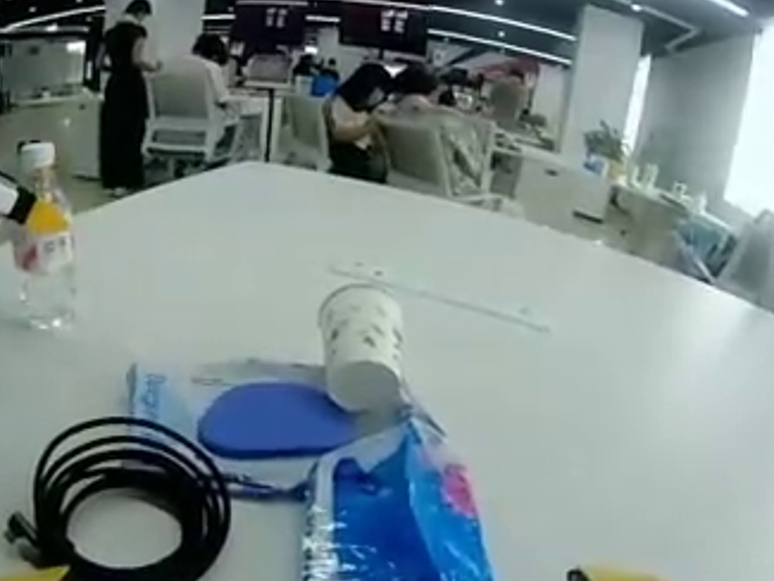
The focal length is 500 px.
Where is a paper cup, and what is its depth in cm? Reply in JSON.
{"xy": [363, 348], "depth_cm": 35.3}
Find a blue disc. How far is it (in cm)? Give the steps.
Position in the image: (272, 417)
Edges: (201, 420), (356, 420)
Size in pixels = 356 - 201 = 155 px
True size ≈ 11.2 cm
Depth = focal length · true size / size in pixels = 500 · 11.2 / 155 = 36.1 cm
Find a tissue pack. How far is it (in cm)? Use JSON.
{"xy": [398, 544], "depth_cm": 25.2}
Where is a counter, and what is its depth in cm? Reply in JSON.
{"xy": [696, 444], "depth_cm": 40.0}
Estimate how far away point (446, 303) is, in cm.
59.6
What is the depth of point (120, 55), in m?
2.951
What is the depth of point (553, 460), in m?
0.365
